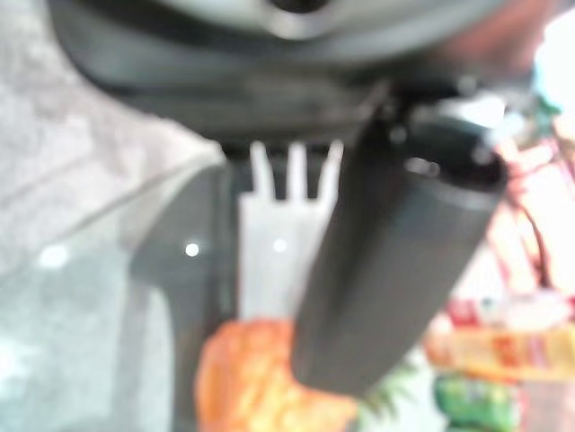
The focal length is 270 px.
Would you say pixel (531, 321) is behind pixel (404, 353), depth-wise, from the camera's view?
yep
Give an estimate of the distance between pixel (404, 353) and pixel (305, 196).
11.8 cm
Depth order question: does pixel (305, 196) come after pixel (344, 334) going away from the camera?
yep
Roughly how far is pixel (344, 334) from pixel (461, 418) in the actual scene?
43.5 cm
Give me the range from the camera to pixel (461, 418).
37.1 cm
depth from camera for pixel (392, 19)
3.7 cm
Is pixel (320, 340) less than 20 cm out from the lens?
yep
